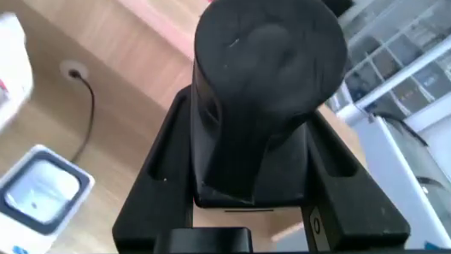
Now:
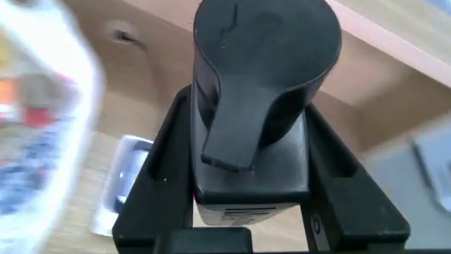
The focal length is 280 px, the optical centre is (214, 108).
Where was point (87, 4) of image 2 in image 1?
[53, 43]
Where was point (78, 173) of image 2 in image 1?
out of view
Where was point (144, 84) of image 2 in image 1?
[77, 116]
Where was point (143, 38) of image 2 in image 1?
[92, 81]
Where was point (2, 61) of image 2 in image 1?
out of view
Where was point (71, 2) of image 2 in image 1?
[40, 37]
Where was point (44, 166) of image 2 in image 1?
out of view
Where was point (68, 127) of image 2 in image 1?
out of view
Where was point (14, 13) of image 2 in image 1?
out of view
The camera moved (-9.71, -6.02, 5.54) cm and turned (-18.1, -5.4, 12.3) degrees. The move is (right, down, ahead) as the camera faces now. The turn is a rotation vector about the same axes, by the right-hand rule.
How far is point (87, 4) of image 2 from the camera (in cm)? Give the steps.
Match in image 1: (53, 43)
Lens distortion: small
With the camera's turn undone = (53, 43) rotated by (18.1, 5.4, -12.3) degrees = (51, -16)
Shift in x = 51 - 87 = -36 px
Pixels from centre = 51 - 214 = -163 px
Depth = (focal length * move right - pixels from centre * move ahead) / shift = (280 * (-9.71) - (-163) * 5.54) / (-36) = (-2718.8 - (-903.02)) / (-36) = -1815.78 / (-36) = 50.4 cm
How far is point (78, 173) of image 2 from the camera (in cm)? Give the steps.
Match in image 1: out of view, so can't triangulate
Estimated depth ≈ 35.5 cm
